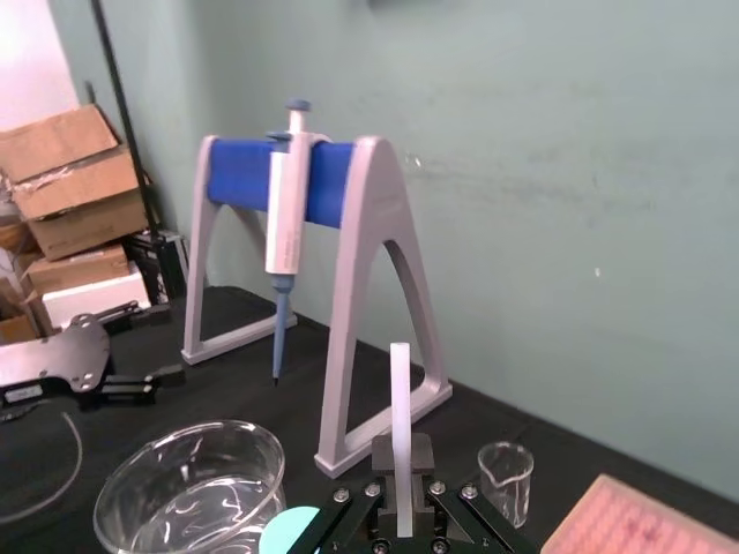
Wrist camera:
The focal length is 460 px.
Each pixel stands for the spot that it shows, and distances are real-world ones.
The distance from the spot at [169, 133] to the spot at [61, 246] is 0.56 meters.
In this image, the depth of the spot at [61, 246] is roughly 1.57 meters.
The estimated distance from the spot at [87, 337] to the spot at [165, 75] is 1.28 meters.
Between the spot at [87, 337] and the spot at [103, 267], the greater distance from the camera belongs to the spot at [103, 267].
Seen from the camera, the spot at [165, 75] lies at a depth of 1.38 meters.
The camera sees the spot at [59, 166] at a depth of 1.51 meters.
